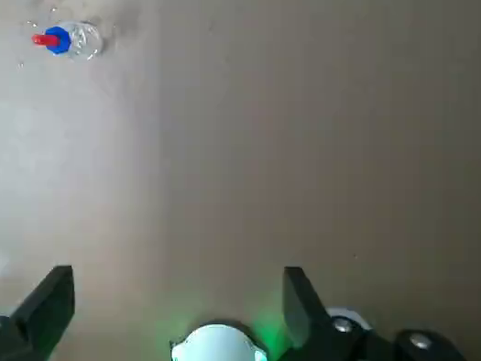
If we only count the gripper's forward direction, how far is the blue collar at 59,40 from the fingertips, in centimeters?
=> 33.4 centimeters
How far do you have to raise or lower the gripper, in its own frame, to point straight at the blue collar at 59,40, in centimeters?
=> Up by 15.8 centimeters
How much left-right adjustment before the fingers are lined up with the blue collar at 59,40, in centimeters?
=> Left by 18.2 centimeters
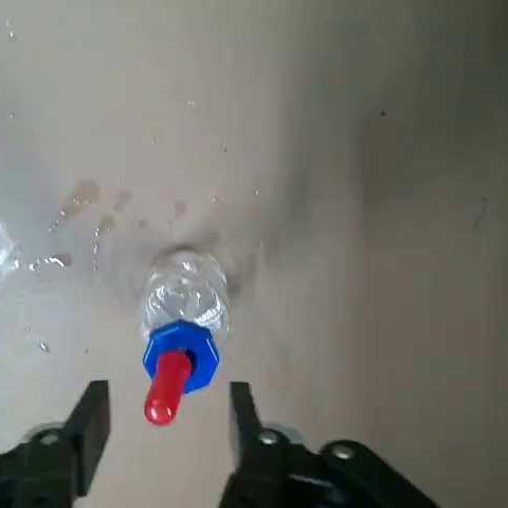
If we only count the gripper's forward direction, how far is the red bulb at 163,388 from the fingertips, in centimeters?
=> 0.9 centimeters
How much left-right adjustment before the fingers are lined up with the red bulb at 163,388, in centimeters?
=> Left by 0.4 centimeters
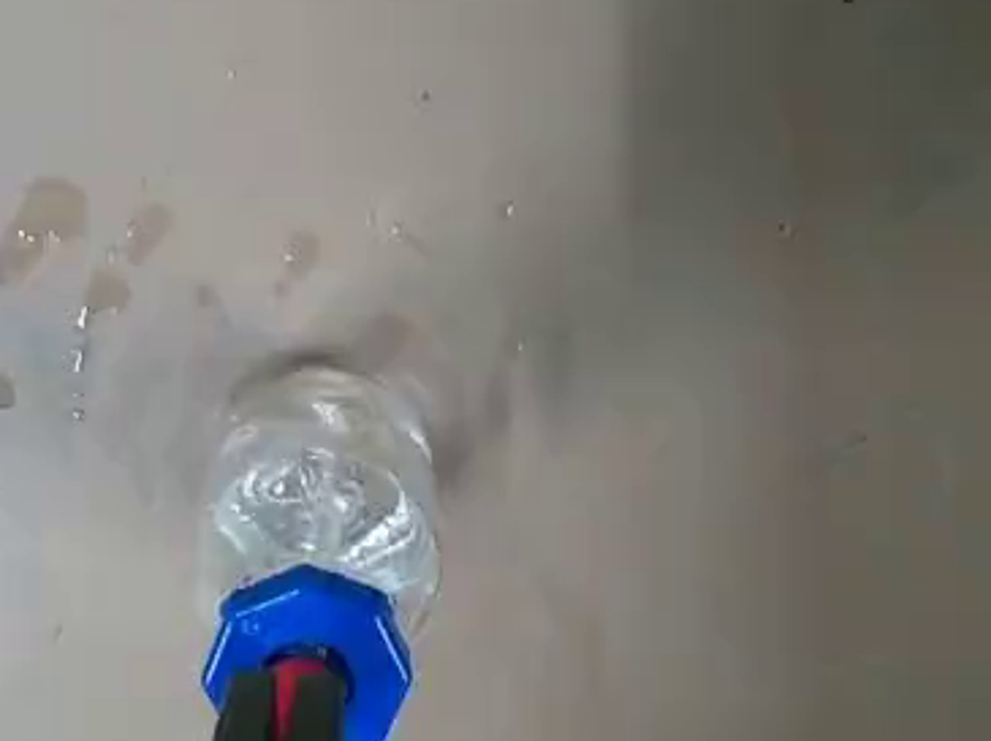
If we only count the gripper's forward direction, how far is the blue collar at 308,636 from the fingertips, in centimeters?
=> 2.0 centimeters
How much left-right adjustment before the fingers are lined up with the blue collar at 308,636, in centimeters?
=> Right by 0.2 centimeters
